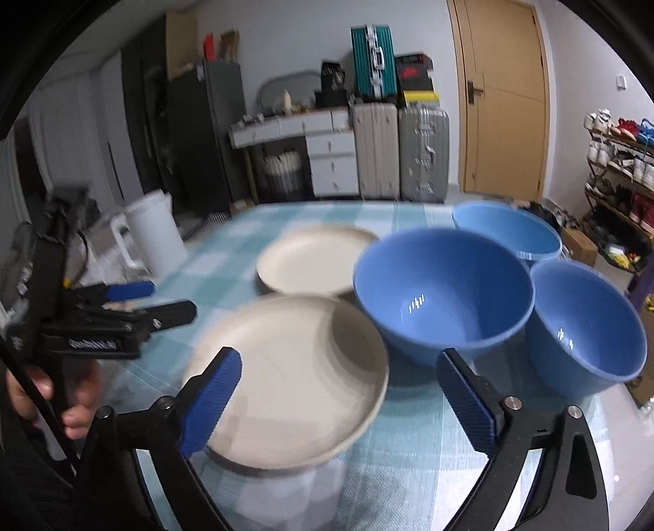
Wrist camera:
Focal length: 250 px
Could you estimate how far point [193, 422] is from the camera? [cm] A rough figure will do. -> 6 cm
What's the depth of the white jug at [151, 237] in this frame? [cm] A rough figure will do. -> 59 cm
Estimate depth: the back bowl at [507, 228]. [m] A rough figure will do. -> 0.37 m
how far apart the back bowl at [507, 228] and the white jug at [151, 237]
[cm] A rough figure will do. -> 90 cm
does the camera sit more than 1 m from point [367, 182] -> Yes
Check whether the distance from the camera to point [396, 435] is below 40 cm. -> Yes
